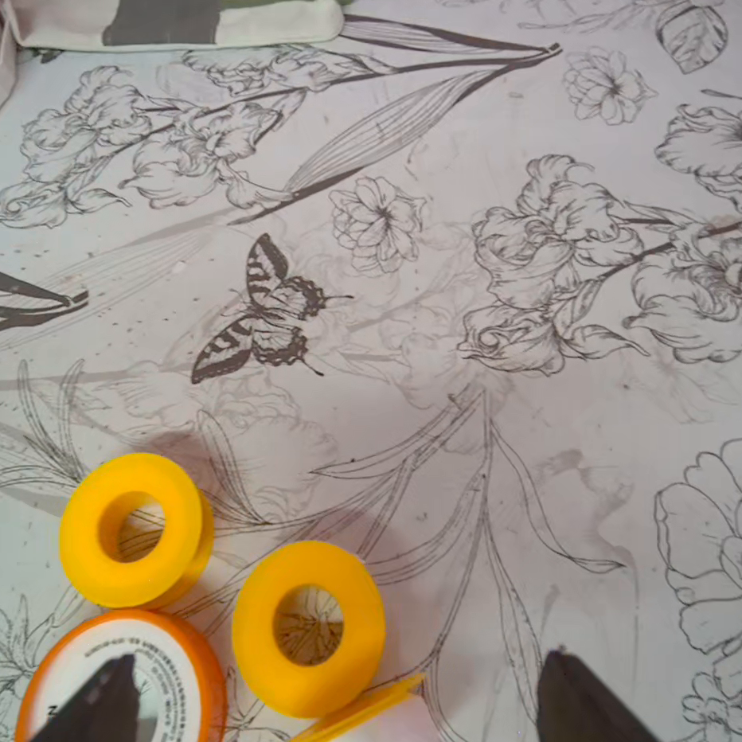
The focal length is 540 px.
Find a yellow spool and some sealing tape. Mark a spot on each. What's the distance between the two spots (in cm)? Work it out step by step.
Yellow spool: at (300, 689), depth ≈ 19.5 cm
Sealing tape: at (130, 481), depth ≈ 22.8 cm
Offset across the image ≈ 9.9 cm
Depth offset = 22.8 − 19.5 = 3.3 cm
Straight-line distance = √(offset across the image² + depth offset²) = √(9.9² + 3.3²) = 10.4 cm
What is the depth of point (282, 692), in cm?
19.5
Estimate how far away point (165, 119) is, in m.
0.345
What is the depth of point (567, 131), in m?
0.329
